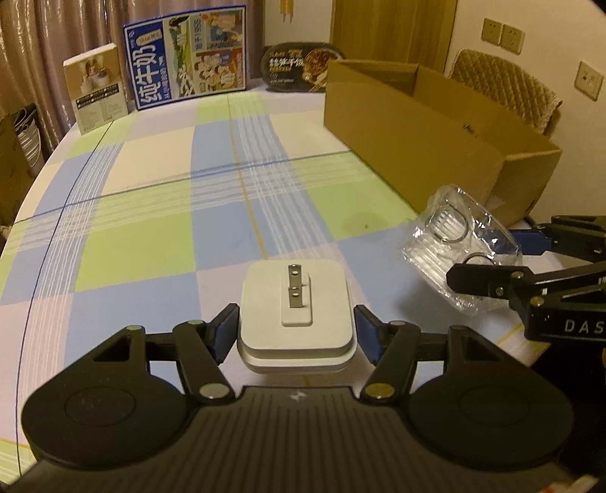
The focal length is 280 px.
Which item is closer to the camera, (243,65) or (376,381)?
(376,381)

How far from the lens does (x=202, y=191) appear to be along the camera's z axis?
351mm

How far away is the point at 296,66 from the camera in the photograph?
580 millimetres

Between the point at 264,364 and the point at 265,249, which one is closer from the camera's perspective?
the point at 264,364

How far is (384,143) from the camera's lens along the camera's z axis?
13.70 inches

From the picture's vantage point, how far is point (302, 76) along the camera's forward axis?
59.5cm

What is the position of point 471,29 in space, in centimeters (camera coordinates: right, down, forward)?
(61.6, -74.7, 63.8)

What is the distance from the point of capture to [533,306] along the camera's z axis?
91 mm

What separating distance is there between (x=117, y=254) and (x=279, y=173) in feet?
0.768

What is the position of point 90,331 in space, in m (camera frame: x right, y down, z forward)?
(-0.196, 0.086, 0.205)

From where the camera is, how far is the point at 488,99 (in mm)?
342

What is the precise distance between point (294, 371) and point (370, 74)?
0.493 metres

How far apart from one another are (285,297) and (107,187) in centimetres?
37.4

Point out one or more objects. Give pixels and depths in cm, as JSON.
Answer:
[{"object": "white plug adapter", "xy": [297, 314], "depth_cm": 12.9}, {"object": "cardboard box", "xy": [412, 132], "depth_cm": 28.9}, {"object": "small beige box", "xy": [96, 87], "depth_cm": 44.2}, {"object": "blue milk carton box", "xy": [186, 57], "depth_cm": 50.5}, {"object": "padded chair", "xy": [508, 87], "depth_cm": 58.1}, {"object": "dark food tray", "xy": [299, 66], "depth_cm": 57.9}]

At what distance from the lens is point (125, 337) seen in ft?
0.262

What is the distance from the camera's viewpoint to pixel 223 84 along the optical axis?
590 mm

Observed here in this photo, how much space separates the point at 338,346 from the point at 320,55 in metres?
0.666

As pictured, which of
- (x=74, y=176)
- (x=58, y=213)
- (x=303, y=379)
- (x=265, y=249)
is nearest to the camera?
(x=303, y=379)
